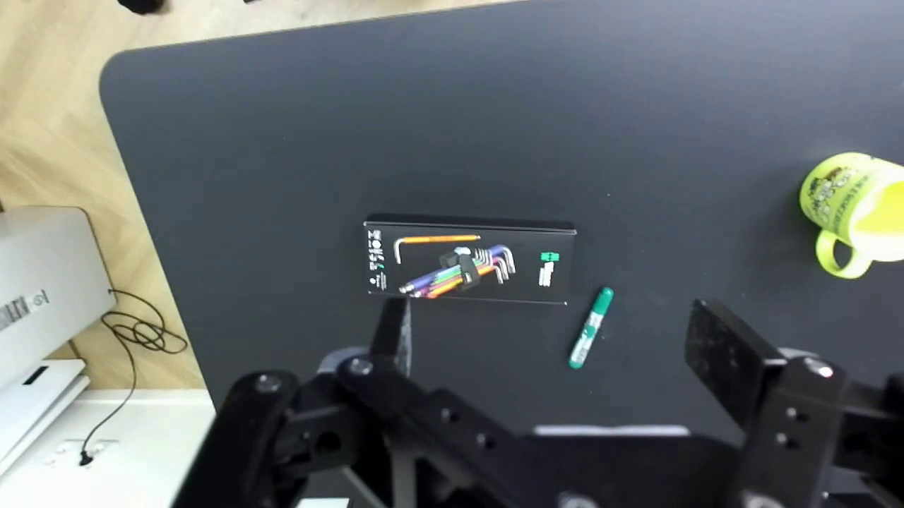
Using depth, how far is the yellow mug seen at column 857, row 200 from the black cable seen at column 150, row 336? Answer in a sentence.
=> The estimated distance from the black cable seen at column 150, row 336 to the yellow mug seen at column 857, row 200 is 1.853 m.
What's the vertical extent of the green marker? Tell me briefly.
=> The green marker stands 0.016 m high.
